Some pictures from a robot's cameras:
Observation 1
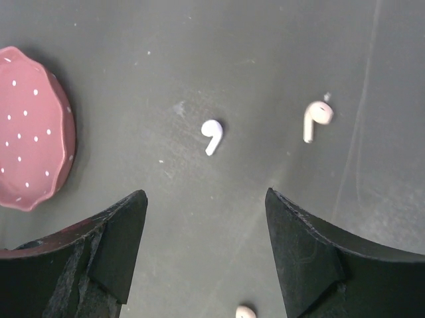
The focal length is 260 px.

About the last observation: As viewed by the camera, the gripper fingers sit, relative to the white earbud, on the left.
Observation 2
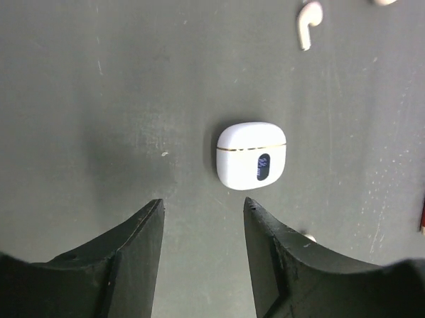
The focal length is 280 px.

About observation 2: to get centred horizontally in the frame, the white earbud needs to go left.
